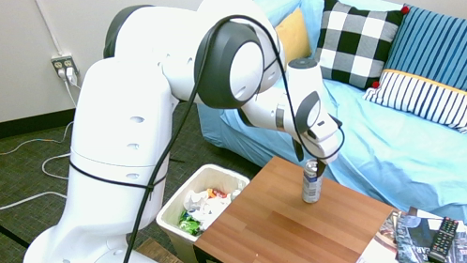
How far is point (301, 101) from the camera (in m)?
0.799
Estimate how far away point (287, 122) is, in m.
0.814
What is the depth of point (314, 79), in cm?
83.7
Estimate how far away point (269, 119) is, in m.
0.830
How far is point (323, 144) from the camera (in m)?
0.917
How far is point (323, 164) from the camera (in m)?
1.028
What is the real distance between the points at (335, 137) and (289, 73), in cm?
20.1
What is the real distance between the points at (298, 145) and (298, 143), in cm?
0.7
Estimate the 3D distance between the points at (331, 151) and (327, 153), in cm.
1.2
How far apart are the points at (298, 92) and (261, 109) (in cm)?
9.0
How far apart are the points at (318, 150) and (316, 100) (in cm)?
17.3
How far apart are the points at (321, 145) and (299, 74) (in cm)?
18.6
